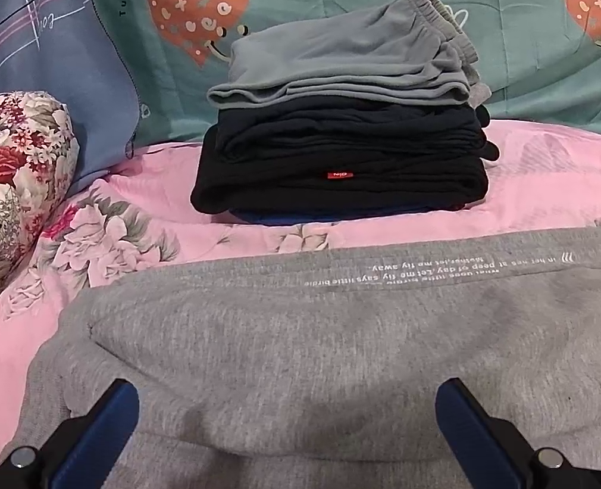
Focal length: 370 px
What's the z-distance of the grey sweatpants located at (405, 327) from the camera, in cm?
~19.2 centimetres
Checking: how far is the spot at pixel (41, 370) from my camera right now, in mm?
~179 millimetres
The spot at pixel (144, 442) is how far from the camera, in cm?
~15.9 centimetres
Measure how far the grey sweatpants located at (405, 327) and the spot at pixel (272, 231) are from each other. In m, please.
~0.147 metres
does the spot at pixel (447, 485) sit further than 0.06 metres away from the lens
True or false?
true
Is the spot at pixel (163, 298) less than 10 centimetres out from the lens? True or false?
false
